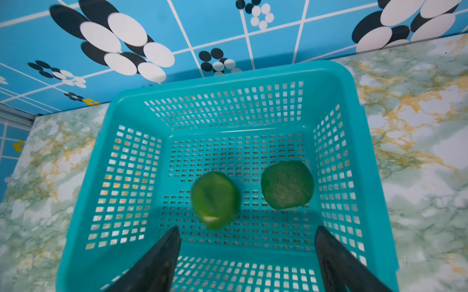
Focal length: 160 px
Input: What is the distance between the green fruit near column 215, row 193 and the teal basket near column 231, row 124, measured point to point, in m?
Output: 0.122 m
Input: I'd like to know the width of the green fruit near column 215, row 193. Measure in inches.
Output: 2.6 in
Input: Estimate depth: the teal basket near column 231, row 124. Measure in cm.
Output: 30.1 cm
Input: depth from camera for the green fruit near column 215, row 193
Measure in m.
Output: 0.232 m
